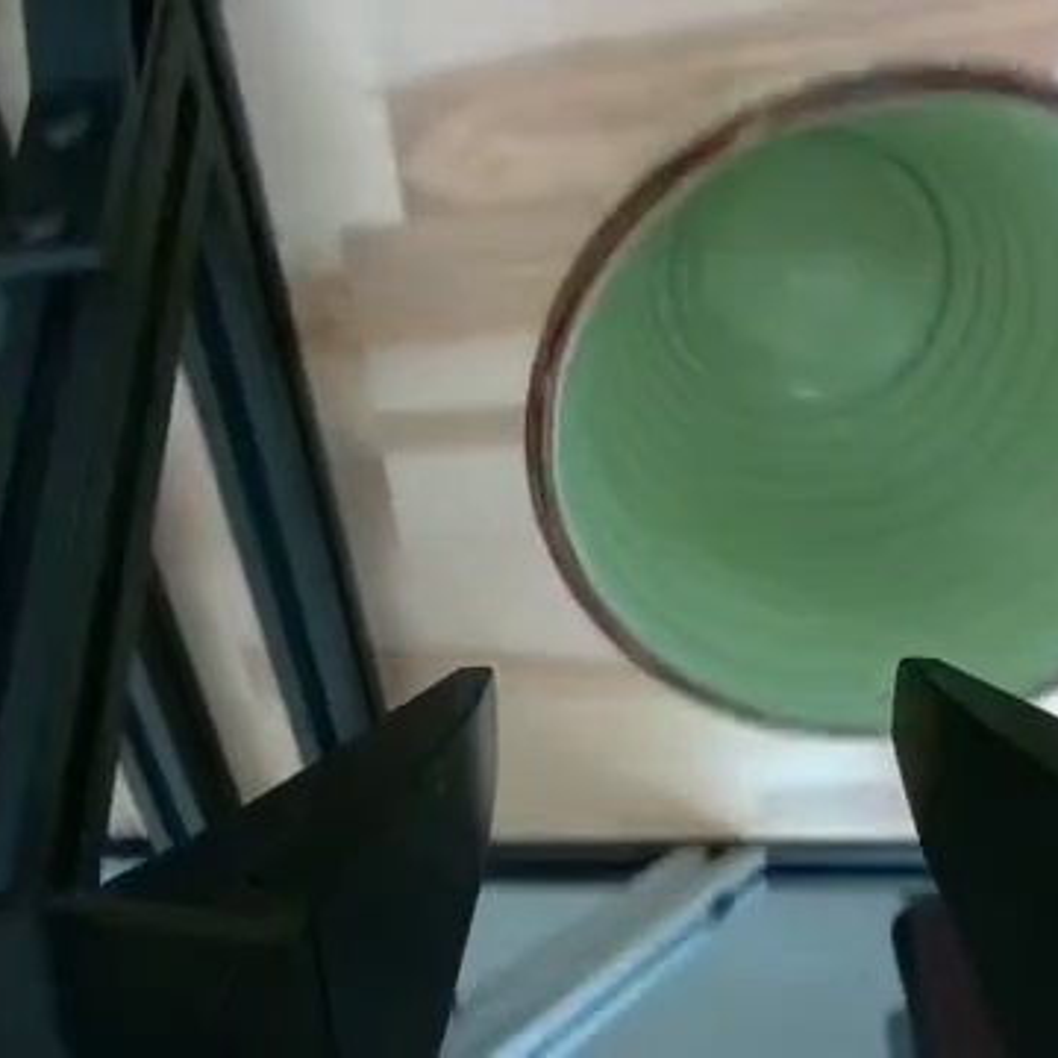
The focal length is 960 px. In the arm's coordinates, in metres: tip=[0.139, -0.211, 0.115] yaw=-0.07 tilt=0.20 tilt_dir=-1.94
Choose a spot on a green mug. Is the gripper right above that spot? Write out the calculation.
Green mug: at (891, 218)
Spot straight below the gripper: (683, 348)
Gap right in the image ≈ 0.043 m
Gap up in the image ≈ 0.027 m
Image right, in the arm's axes = (cos(yaw), sin(yaw)) = (cos(-0.07), sin(-0.07)) = (0.998, -0.070)
Image up, in the arm's axes = (-sin(yaw), cos(yaw)) = (0.070, 0.998)
Move = gap right * image right + gap up * image up = 0.043 * (0.998, -0.070) + 0.027 * (0.070, 0.998) = (0.045, 0.024) m
New position = tip + move = (0.139, -0.211) + (0.045, 0.024) = (0.184, -0.187) m
Distance to move = sqrt(0.045^2 + 0.024^2) = 0.051 m
Lined up (within 0.02 m)? 0.051 >= 0.02, so no
